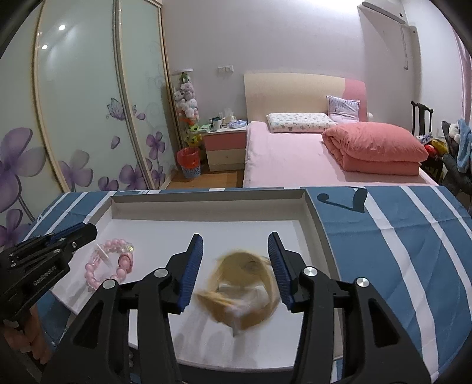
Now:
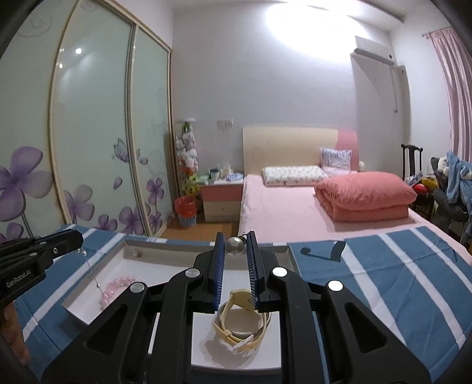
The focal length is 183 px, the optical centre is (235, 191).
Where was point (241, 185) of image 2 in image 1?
[245, 131]
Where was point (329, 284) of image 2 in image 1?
on the gripper
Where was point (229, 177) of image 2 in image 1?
[232, 125]
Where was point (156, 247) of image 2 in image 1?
[149, 200]
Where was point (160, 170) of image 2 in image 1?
[159, 123]
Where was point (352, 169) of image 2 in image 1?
[361, 119]
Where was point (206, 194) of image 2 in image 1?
[208, 143]
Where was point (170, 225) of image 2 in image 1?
[173, 178]
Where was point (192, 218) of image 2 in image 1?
[195, 168]
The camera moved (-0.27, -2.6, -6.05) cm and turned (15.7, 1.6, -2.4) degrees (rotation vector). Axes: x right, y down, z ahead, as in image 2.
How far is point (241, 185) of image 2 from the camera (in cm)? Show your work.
Match in image 1: (245, 131)
Lens distortion: small
Corrected for the turn = (245, 131) rotated by (-15.7, -1.6, 2.4) degrees = (241, 184)
Shift in y = 184 − 185 = -1 px, too small to triangulate
Depth by eye ≈ 190.0 cm
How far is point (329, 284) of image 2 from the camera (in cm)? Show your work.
Match in image 1: it moves with the camera, so can't triangulate
Depth by eye ≈ 6.0 cm
